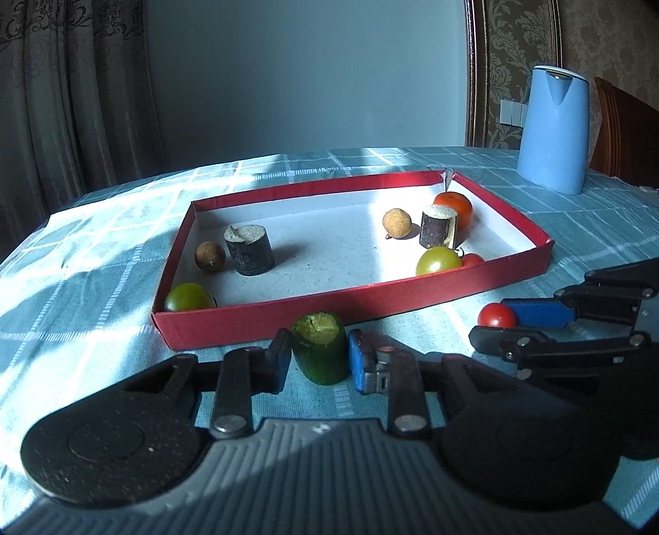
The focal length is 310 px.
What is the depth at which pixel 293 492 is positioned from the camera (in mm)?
41

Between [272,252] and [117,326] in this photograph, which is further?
[272,252]

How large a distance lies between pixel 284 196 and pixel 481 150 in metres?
0.586

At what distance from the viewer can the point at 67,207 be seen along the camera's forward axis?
0.475 metres

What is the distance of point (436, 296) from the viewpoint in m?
0.199

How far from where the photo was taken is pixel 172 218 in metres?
0.353

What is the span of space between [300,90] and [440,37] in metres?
0.551

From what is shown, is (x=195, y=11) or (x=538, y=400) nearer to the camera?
(x=538, y=400)

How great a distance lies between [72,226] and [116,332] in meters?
0.329

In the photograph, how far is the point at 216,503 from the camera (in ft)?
0.121

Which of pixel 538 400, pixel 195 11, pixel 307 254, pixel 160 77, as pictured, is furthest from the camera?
pixel 160 77

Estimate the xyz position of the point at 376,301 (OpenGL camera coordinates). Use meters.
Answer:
(0.034, -0.025, -0.184)

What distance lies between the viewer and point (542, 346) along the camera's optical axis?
0.365ft

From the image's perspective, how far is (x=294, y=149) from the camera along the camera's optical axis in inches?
43.89

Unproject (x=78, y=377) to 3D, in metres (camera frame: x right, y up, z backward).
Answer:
(-0.167, -0.080, -0.150)

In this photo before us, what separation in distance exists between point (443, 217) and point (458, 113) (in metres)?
0.947

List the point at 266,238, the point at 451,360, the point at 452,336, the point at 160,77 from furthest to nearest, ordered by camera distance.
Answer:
the point at 160,77
the point at 266,238
the point at 452,336
the point at 451,360

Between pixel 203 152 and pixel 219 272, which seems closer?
pixel 219 272

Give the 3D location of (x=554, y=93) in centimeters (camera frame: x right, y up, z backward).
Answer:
(40.1, 28.7, -35.1)

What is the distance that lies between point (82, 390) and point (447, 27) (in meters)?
1.263

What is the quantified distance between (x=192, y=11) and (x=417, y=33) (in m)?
0.856

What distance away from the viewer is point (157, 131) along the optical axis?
1.079 m

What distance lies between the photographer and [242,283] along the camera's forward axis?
23.7 centimetres
